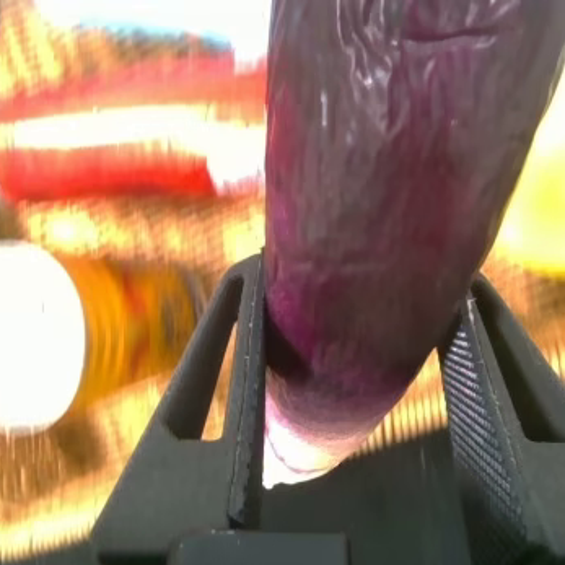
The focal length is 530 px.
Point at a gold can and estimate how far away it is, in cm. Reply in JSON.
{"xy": [62, 326], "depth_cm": 17.8}
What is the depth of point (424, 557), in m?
0.253
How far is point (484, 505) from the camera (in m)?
0.086
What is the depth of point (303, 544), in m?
0.064
